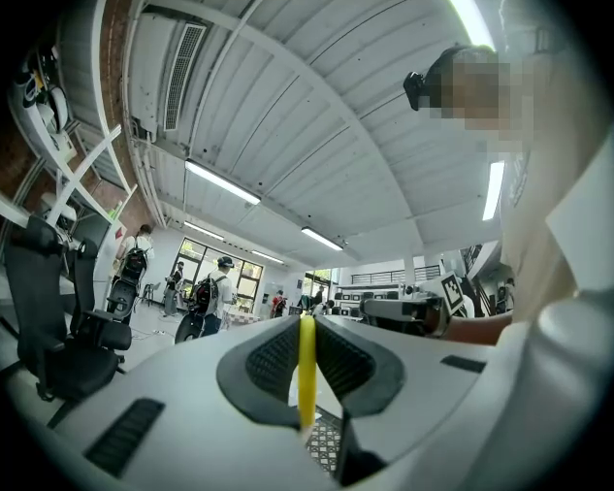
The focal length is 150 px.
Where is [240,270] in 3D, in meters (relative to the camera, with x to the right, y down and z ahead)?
(-2.376, 0.884, 4.896)

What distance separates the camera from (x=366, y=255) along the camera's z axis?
4.385 meters

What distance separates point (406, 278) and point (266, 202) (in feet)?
12.413

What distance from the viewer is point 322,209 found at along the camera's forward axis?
8.962 feet

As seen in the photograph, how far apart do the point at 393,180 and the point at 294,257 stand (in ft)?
12.257

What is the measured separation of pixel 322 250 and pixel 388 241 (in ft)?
6.304

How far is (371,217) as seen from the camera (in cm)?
272.0

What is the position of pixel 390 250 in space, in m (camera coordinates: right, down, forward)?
(2.376, 0.155, 3.850)

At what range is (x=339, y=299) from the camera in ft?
13.360

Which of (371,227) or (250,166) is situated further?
(371,227)

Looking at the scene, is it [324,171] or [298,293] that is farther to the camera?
[298,293]

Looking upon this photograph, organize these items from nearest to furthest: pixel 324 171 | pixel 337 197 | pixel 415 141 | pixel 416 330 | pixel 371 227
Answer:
pixel 416 330 → pixel 415 141 → pixel 324 171 → pixel 337 197 → pixel 371 227

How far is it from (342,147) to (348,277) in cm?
480.2

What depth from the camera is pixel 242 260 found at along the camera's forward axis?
5138mm

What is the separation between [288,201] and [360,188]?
1298mm

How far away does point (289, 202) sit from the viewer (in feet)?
8.835

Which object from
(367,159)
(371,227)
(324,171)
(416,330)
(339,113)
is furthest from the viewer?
(371,227)

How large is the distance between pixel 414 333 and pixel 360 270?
5961mm

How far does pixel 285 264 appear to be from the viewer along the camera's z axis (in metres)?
5.178

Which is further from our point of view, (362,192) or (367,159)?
(362,192)

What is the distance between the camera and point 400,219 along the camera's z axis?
2.547 metres

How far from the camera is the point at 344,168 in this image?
1848 mm

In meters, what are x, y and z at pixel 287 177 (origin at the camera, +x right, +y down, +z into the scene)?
(-0.301, -1.066, 2.140)
